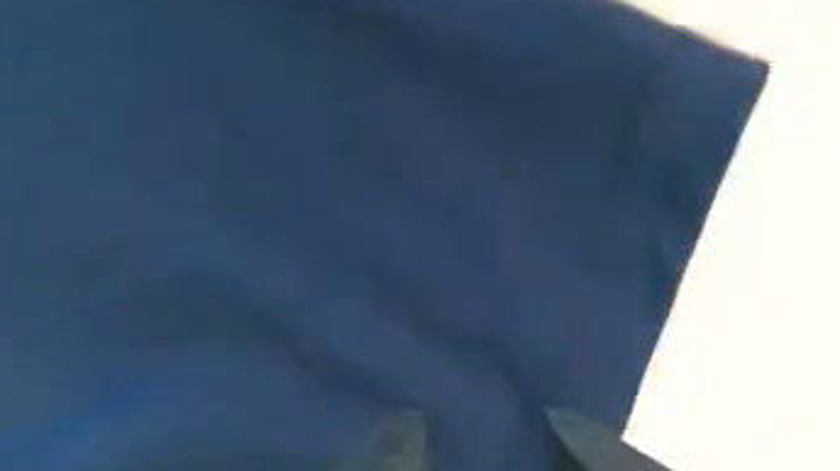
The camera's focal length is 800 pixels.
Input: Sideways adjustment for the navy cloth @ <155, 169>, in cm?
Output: left: 7 cm
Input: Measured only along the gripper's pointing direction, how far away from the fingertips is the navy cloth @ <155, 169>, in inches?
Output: 3 in
